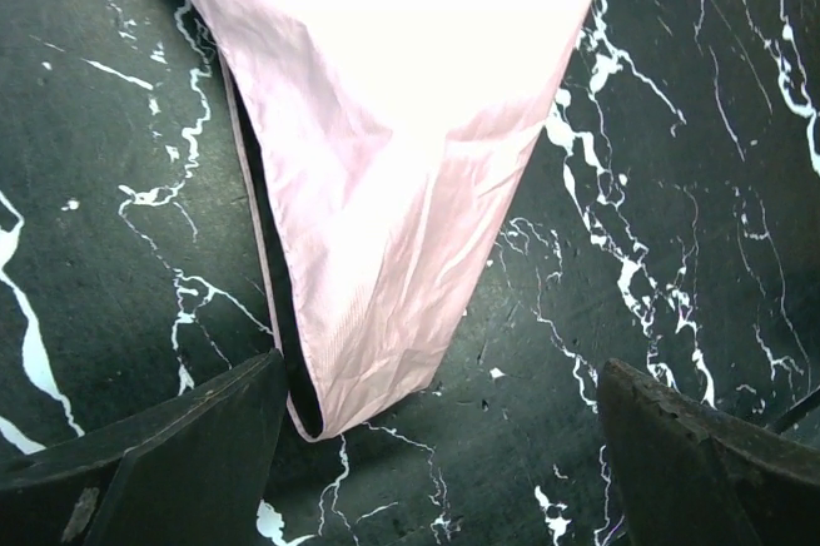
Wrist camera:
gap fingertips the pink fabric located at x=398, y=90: 7.3 centimetres.
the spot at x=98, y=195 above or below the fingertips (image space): Above.
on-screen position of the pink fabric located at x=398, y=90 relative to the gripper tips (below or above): Above.
